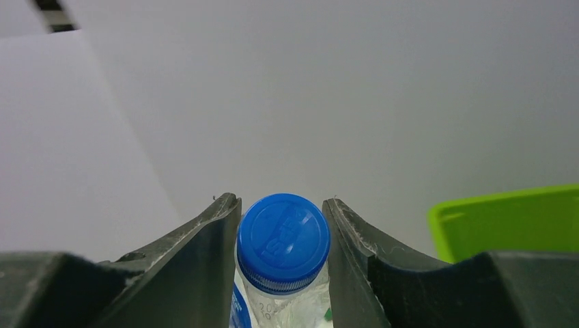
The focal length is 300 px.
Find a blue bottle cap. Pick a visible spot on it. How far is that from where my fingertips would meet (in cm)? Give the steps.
Where the fingertips would meet: pixel (281, 200), depth ≈ 14.9 cm
Blue bottle cap: pixel (284, 231), depth ≈ 10.5 cm
Ahead = object depth − fingertip depth = 10.5 − 14.9 = -4.4 cm
Right of the fingertips ≈ 0.2 cm
Down from the fingertips ≈ 0.6 cm
Total distance = √(ahead² + right² + down²) = √((-4.4)² + 0.2² + 0.6²) = 4.4 cm
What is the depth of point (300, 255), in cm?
10.2
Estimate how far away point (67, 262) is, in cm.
3.5
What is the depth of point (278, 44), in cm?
65.6
